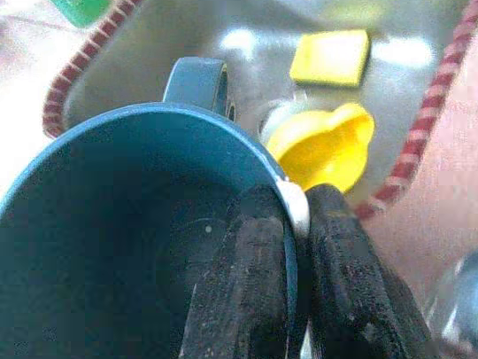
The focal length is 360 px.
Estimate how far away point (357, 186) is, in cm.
37.8
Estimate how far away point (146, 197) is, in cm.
11.3
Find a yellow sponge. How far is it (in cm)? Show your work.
Position in the image: (330, 57)
Endpoints: (295, 54), (367, 59)
Apparent span = √((367 - 295)² + (59 - 54)²) = 72 px
True span ≈ 9.6 cm
Distance = focal length · true span / apparent span = 360 · 9.6 / 72 = 48.0 cm
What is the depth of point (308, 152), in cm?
34.7
